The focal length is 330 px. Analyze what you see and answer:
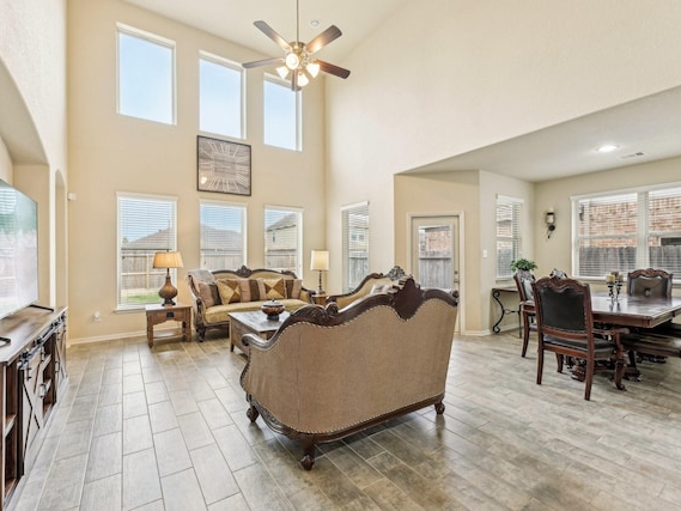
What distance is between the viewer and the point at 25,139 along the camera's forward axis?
9.12 feet

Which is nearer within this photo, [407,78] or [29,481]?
[29,481]

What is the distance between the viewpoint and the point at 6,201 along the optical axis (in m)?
2.22

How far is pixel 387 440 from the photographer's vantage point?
7.55 feet

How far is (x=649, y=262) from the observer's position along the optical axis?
513 cm

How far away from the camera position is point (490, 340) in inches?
200

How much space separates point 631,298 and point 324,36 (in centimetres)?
470

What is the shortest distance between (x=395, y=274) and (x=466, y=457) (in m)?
2.31

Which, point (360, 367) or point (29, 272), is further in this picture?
point (29, 272)

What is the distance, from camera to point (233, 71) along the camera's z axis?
630 centimetres

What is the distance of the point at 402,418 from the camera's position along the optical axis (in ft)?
8.70

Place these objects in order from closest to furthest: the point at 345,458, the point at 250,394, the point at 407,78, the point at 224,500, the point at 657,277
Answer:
the point at 224,500 → the point at 345,458 → the point at 250,394 → the point at 657,277 → the point at 407,78

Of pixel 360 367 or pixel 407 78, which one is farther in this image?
pixel 407 78

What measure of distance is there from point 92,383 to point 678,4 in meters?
6.19

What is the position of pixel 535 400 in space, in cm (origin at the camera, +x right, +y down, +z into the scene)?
(170, 127, 299)

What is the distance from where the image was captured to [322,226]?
7.24 metres

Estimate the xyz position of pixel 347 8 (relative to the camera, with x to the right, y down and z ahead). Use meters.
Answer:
(0.11, -3.99, 5.40)

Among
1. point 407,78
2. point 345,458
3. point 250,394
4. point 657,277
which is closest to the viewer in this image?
point 345,458

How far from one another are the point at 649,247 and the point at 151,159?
7818 mm

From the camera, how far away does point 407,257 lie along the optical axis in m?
5.66

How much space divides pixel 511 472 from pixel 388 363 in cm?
91

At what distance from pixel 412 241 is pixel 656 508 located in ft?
13.9

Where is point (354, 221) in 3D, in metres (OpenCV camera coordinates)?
(0.28, -0.68, 6.73)
